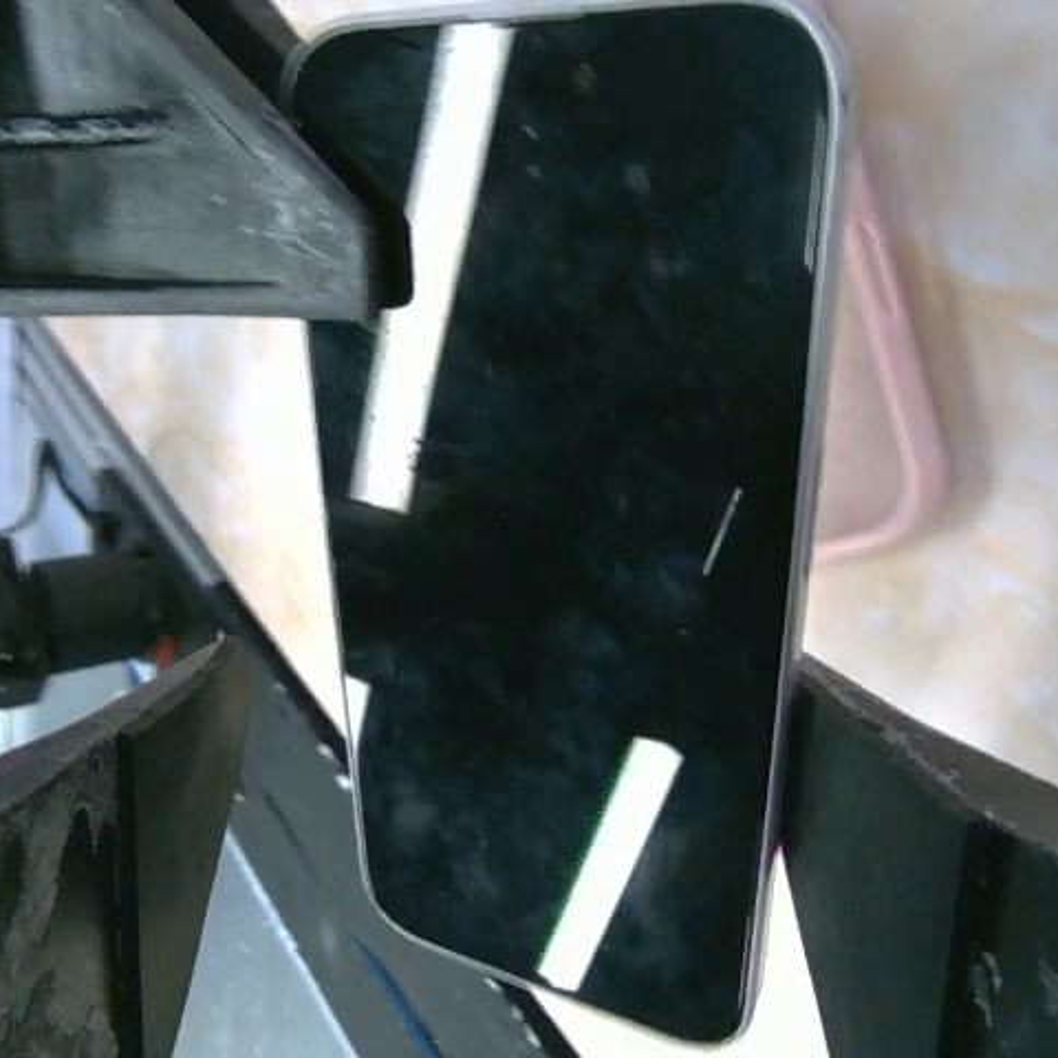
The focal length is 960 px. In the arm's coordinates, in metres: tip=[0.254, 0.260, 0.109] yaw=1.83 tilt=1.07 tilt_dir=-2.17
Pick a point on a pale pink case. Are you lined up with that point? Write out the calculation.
Pale pink case: at (887, 468)
Spot straight below the gripper: (502, 666)
Gap right in the picture ≈ 0.009 m
Gap up in the picture ≈ 0.028 m
Picture right, in the arm's axes = (cos(yaw), sin(yaw)) = (cos(1.83), sin(1.83)) = (-0.256, 0.967)
Picture up, in the arm's axes = (-sin(yaw), cos(yaw)) = (-0.967, -0.256)
Move = gap right · picture right + gap up · picture up = 0.009 · (-0.256, 0.967) + 0.028 · (-0.967, -0.256) = (-0.029, 0.002) m
Target = tip + move = (0.254, 0.260) + (-0.029, 0.002) = (0.225, 0.262) m
Length of the move = √((-0.029)² + 0.002²) = 0.029 m
Lined up (within 0.02 m)? 0.029 ≥ 0.02, so no
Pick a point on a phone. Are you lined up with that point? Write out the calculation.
Phone: at (569, 408)
Spot straight below the gripper: (502, 666)
Gap right in the picture ≈ 0.026 m
Gap up in the picture ≈ 0.041 m
Picture right, in the arm's axes = (cos(yaw), sin(yaw)) = (cos(1.83), sin(1.83)) = (-0.256, 0.967)
Picture up, in the arm's axes = (-sin(yaw), cos(yaw)) = (-0.967, -0.256)
Move = gap right · picture right + gap up · picture up = 0.026 · (-0.256, 0.967) + 0.041 · (-0.967, -0.256) = (-0.046, 0.015) m
Target = tip + move = (0.254, 0.260) + (-0.046, 0.015) = (0.208, 0.275) m
Length of the move = √((-0.046)² + 0.015²) = 0.048 m
Lined up (within 0.02 m)? 0.048 ≥ 0.02, so no
